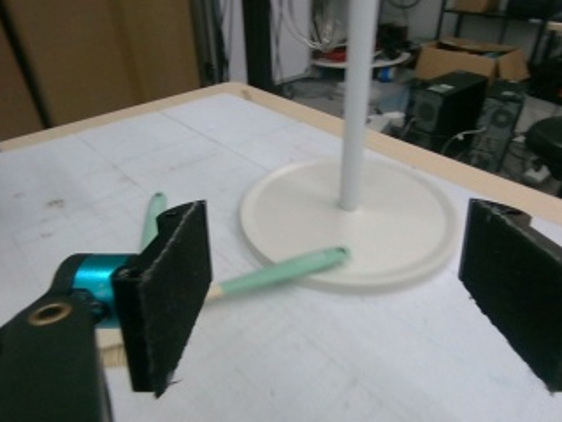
**Judging from the image, how far is the spot at pixel x=504, y=146 from the spot at pixel x=50, y=20?
a) 1.18 m
b) 3.27 m
c) 1.96 m**
c

**The spot at pixel x=50, y=20 closer than 4 m to the lens?
a) Yes
b) No**
a

**What's the length of the vector from the spot at pixel x=506, y=196 to the spot at pixel x=76, y=37?
a) 4.00 m
b) 1.82 m
c) 8.79 m**
b

**depth from camera for the spot at pixel x=76, y=37
a) 3.94 m
b) 2.55 m
c) 1.65 m**
c

